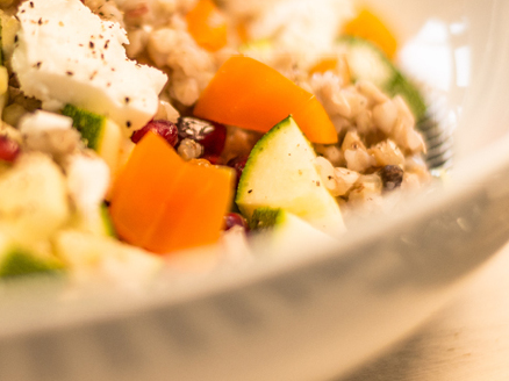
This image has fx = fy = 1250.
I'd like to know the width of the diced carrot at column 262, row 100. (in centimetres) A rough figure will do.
1 centimetre, roughly.

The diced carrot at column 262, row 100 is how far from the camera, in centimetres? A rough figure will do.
22 centimetres or so.

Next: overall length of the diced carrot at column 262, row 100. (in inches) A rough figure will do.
Best guess, 1 inch.

